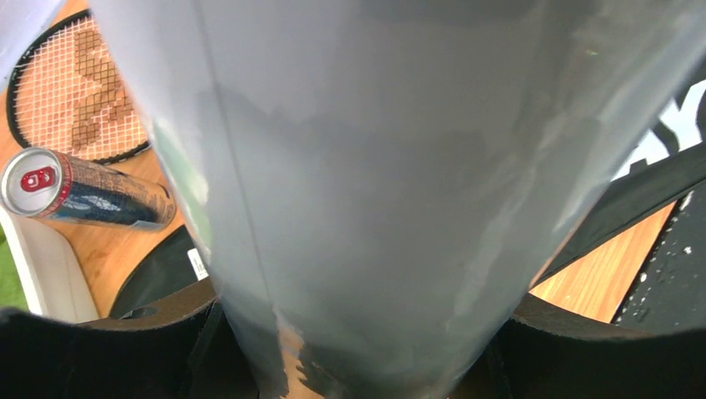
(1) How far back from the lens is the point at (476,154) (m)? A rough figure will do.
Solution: Depth: 0.05 m.
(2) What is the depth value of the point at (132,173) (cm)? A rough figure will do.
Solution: The camera is 40 cm from the point at (132,173).
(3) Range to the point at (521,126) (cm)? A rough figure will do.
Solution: The point at (521,126) sits about 5 cm away.
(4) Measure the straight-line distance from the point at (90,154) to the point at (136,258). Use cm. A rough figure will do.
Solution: I'd say 14 cm.
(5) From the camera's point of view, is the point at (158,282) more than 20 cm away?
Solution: Yes
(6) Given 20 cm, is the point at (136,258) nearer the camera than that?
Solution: No
